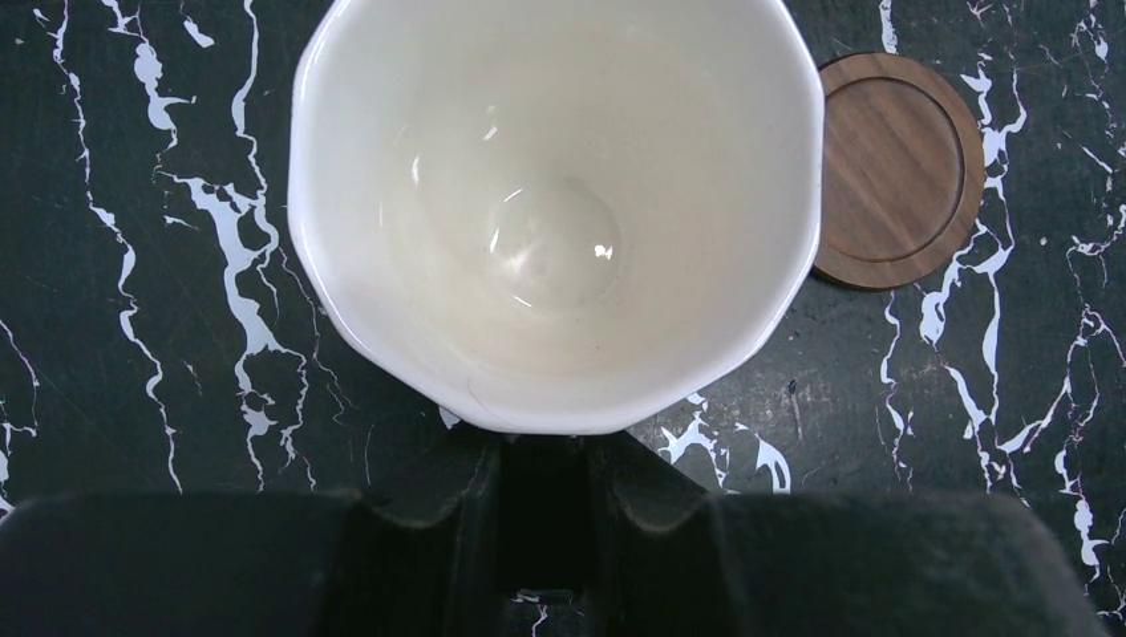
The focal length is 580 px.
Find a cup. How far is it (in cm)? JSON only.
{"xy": [557, 151], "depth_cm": 11.7}
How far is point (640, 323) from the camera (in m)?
0.108
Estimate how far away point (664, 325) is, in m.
0.103
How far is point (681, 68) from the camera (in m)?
0.095
